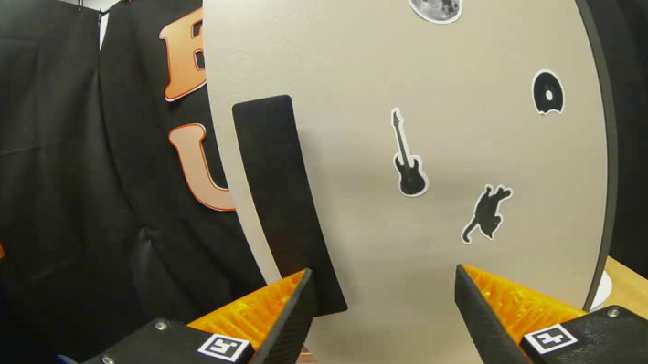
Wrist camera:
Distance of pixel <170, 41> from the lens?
Around 671 millimetres
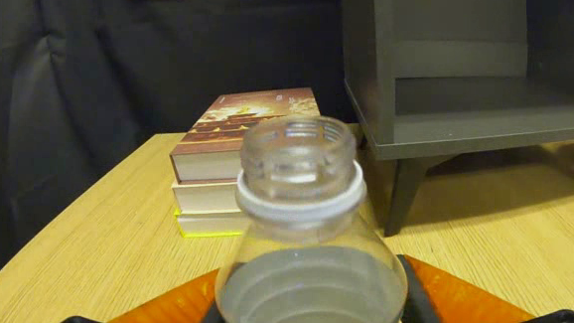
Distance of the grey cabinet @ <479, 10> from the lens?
Around 413 millimetres
